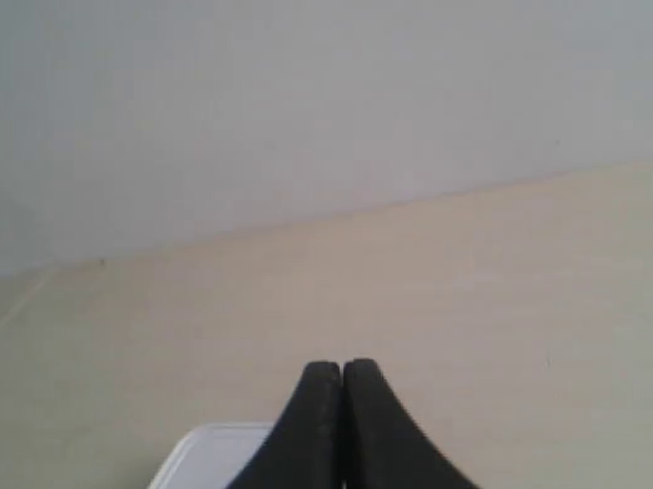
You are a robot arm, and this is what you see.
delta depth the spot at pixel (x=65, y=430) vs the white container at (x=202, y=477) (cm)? About 20.5 cm
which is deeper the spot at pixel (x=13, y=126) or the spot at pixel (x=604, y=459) The spot at pixel (x=13, y=126)
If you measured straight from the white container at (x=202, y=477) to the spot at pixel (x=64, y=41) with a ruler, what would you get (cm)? About 57.1 cm
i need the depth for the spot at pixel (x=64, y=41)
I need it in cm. About 76.2 cm
